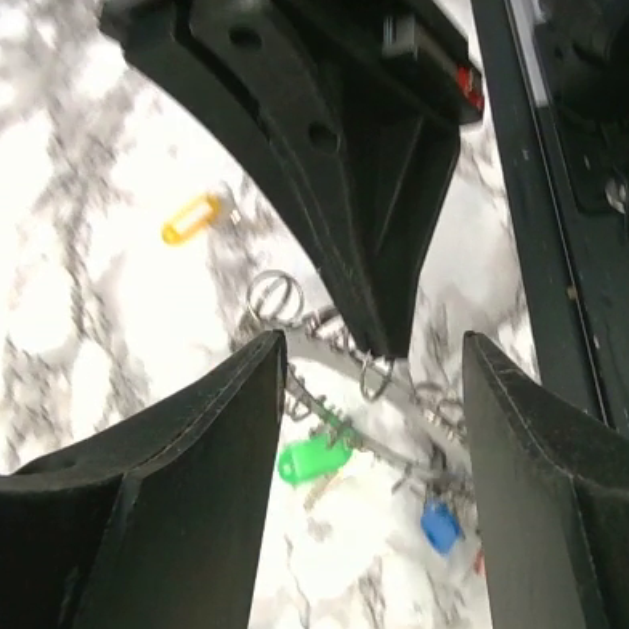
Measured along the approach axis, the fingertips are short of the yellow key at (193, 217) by 24.5 centimeters.
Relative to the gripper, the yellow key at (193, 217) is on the left.
